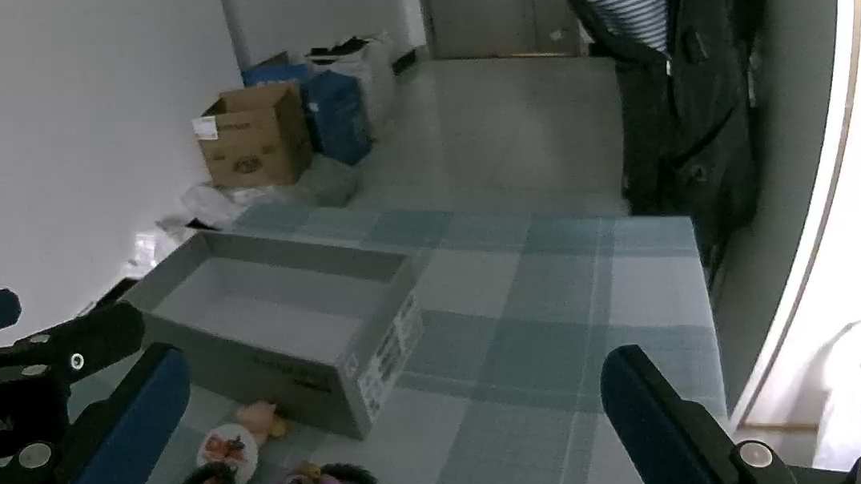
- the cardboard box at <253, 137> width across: 12 inches
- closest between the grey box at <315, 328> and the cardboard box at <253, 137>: the grey box
